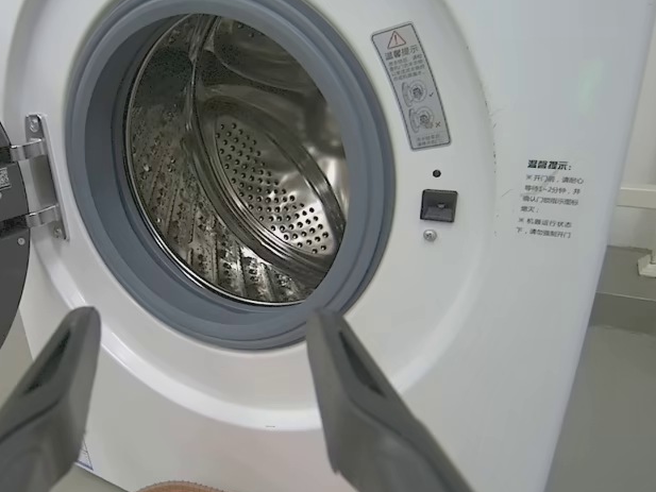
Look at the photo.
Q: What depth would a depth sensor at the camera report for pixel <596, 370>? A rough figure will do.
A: 39 inches
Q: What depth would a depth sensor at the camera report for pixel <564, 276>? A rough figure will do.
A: 14 inches
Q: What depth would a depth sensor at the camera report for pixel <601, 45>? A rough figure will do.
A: 12 inches
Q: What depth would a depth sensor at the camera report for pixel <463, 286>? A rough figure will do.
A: 16 inches
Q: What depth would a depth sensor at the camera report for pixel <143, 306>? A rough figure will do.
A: 21 inches
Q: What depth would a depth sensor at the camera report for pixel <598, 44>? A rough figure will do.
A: 12 inches
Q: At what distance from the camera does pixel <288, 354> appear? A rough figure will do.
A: 19 inches
